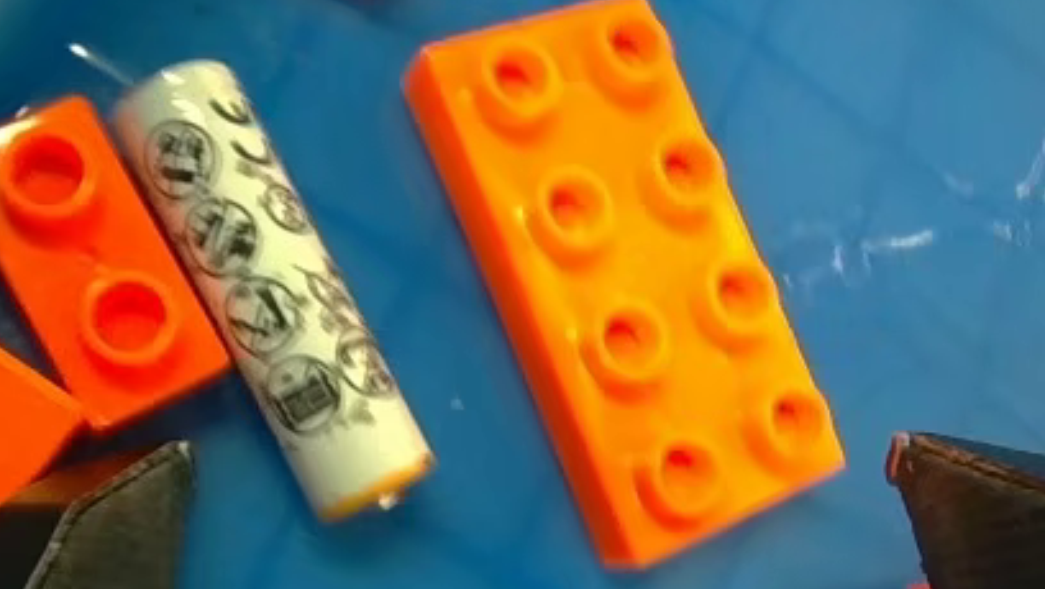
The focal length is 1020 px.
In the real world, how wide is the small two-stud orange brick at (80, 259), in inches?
0.6 in

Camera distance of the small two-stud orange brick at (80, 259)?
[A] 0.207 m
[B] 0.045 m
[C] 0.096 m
C

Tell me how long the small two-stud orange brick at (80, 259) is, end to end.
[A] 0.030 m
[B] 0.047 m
A

